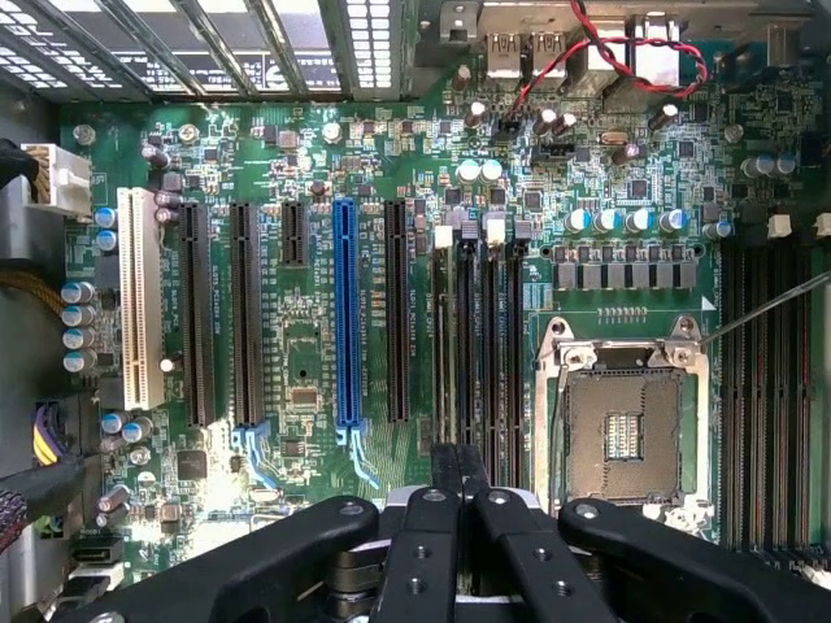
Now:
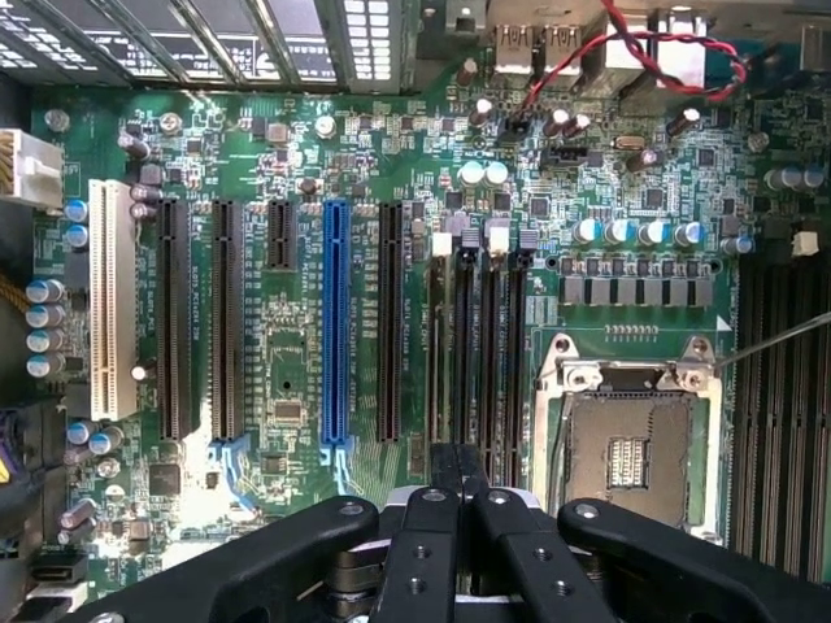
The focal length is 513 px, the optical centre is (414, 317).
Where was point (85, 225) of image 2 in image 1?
[113, 230]
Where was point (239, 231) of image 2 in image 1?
[255, 231]
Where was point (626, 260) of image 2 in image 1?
[615, 247]
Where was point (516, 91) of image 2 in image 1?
[507, 94]
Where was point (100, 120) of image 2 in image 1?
[124, 133]
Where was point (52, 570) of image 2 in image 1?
[91, 551]
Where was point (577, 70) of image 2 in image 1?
[562, 73]
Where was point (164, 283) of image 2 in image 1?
[188, 281]
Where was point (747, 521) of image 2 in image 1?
[737, 487]
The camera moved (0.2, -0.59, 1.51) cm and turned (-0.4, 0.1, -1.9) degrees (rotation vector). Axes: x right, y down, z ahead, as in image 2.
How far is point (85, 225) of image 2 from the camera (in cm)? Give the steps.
Match in image 1: (113, 230)
Lens distortion: small
Without the rotation = (113, 230) rotated by (0.4, -0.1, 1.9) degrees = (115, 216)
Parallax in x = 115 - 85 = 30 px
Pixels from centre = 115 - 414 = -299 px
Depth = (focal length * move right - pixels from centre * move ahead) / parallax = (513 * 0.2 - (-299) * 1.51) / 30 = (102.6 - (-451.49)) / 30 = 554.09 / 30 = 18.5 cm
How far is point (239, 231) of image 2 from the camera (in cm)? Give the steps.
Match in image 1: (255, 231)
Lens distortion: small
Without the rotation = (255, 231) rotated by (0.4, -0.1, 1.9) degrees = (257, 222)
Parallax in x = 257 - 239 = 18 px
Pixels from centre = 257 - 414 = -157 px
Depth = (focal length * move right - pixels from centre * move ahead) / parallax = (513 * 0.2 - (-157) * 1.51) / 18 = (102.6 - (-237.07)) / 18 = 339.67 / 18 = 18.9 cm
